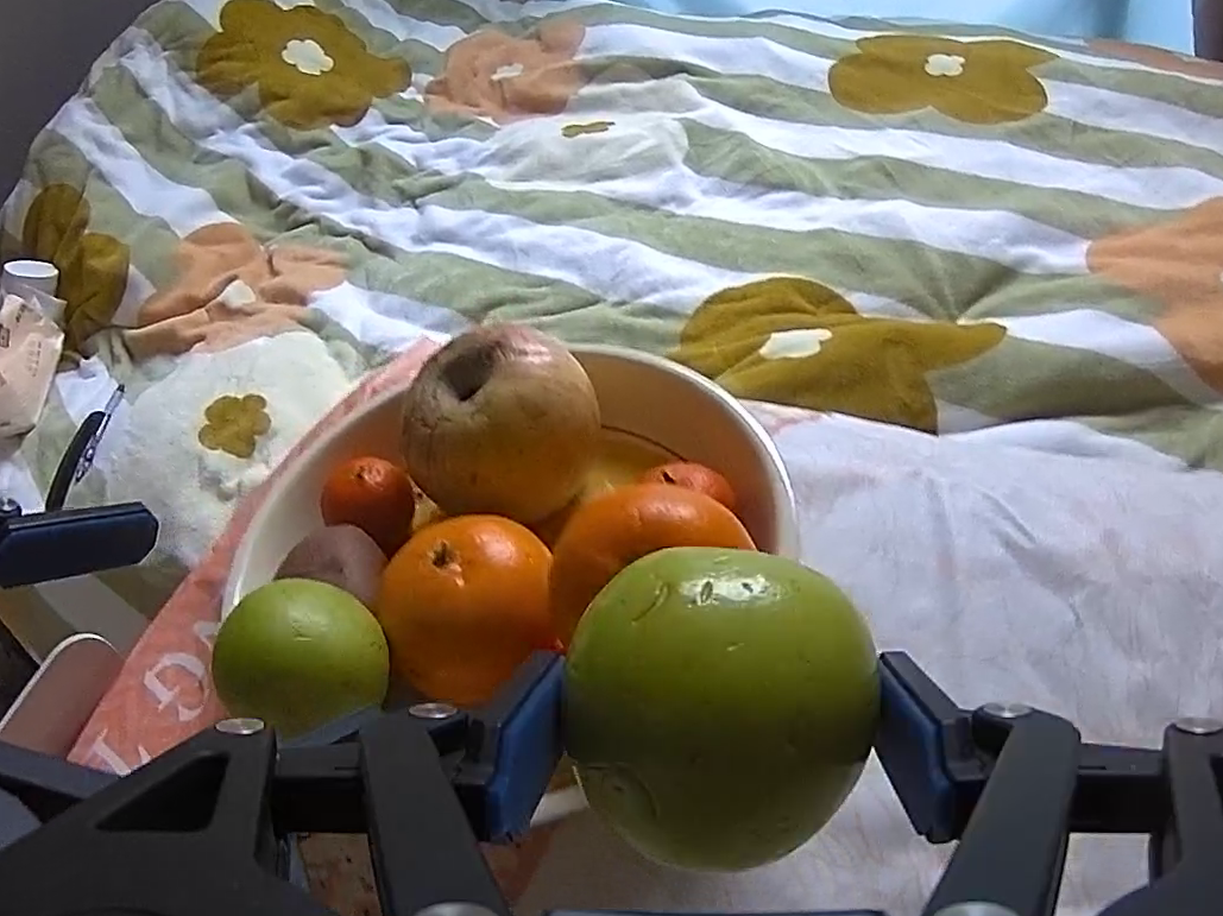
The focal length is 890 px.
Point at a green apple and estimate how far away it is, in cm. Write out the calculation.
Pixel: (724, 675)
Edges: (565, 700), (876, 718)
Span in the image = √((876 - 565)² + (718 - 700)²) = 312 px
True span ≈ 4.5 cm
Distance from the camera = focal length · true span / span in the image = 890 · 4.5 / 312 = 12.8 cm
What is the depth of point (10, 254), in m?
0.841
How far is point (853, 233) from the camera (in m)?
0.779
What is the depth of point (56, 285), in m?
0.827
